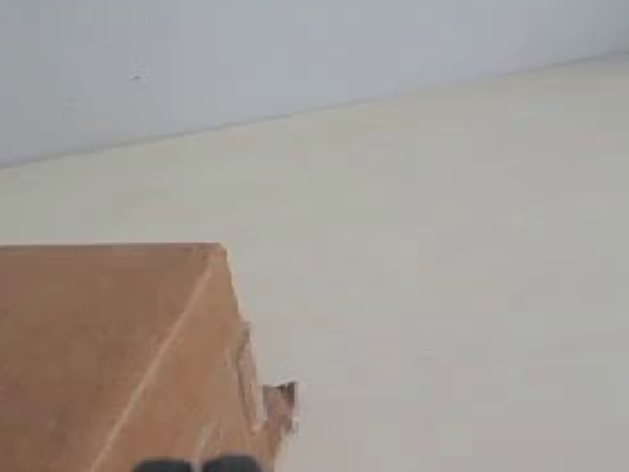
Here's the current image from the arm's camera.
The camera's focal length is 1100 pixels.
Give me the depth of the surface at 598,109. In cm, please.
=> About 62.9cm.
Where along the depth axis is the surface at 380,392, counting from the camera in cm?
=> That's 44.8cm.
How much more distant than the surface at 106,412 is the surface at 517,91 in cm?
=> The surface at 517,91 is farther by 37.7cm.
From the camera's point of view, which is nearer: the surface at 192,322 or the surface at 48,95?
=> I'd say the surface at 192,322.
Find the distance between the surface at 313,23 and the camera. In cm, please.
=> Roughly 64.9cm from the viewpoint.
